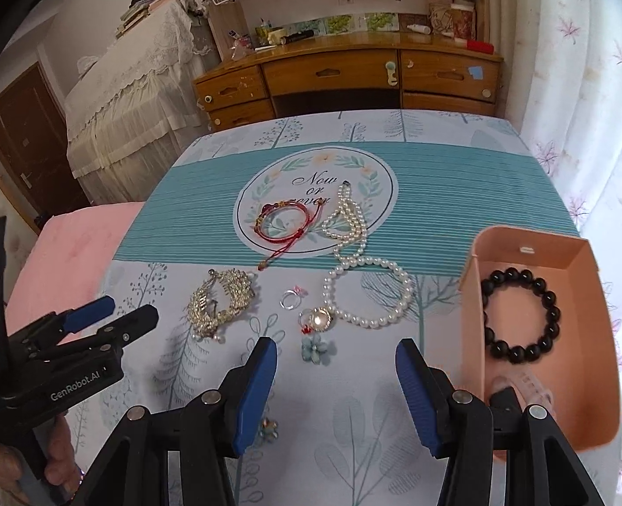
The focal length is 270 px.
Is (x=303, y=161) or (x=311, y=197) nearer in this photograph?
(x=311, y=197)

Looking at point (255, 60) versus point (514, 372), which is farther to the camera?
point (255, 60)

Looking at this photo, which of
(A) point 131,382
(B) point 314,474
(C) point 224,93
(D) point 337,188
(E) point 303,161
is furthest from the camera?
(C) point 224,93

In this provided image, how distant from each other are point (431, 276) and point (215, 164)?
39.4 cm

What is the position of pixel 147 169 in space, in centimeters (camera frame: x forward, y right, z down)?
(129.2, -94.1, -49.4)

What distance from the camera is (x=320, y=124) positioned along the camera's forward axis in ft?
1.445

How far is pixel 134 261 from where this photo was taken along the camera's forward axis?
1.110 ft

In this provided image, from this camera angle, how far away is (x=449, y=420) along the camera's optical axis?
60mm

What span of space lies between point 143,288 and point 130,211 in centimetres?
58.4

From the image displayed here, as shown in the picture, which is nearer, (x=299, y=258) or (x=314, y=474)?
(x=314, y=474)

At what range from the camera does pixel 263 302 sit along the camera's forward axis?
24.2 centimetres

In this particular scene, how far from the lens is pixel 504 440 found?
0.051 m

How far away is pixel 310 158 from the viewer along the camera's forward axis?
0.373 meters

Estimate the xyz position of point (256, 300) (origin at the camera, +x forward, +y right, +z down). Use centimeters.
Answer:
(24.5, -5.1, 4.3)

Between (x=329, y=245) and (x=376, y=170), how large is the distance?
130 mm

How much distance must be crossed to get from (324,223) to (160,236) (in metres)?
0.246

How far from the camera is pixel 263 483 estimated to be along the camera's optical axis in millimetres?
144

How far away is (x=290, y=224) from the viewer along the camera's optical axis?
29.6cm

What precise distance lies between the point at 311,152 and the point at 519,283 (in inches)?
12.66

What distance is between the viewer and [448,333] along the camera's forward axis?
18.4cm

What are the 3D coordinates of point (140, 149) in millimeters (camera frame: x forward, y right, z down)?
(1181, -934, -579)

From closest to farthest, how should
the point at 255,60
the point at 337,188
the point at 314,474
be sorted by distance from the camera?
the point at 314,474 < the point at 337,188 < the point at 255,60
